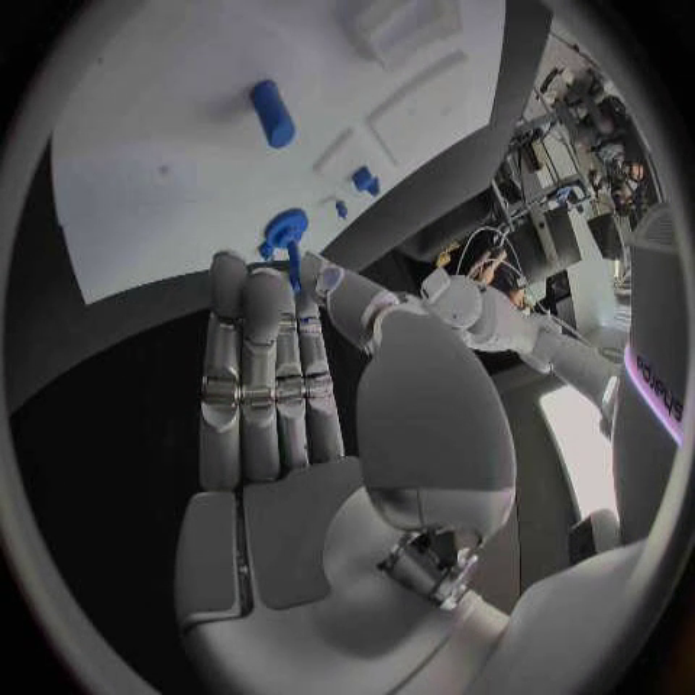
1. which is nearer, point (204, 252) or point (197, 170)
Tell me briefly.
Between point (197, 170) and point (204, 252), the nearer to the camera turns out to be point (197, 170).
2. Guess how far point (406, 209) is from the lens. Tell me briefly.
Point (406, 209) has a depth from the camera of 42.2 cm.
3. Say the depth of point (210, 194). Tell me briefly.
In this image, the depth of point (210, 194) is roughly 12.7 cm.
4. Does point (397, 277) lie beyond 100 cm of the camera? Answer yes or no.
yes
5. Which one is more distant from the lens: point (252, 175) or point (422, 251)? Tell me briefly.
Of point (252, 175) and point (422, 251), the more remote from the camera is point (422, 251).
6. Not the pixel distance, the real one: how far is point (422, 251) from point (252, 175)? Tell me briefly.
Measured in 3D, the distance from point (422, 251) to point (252, 175) is 144.4 cm.
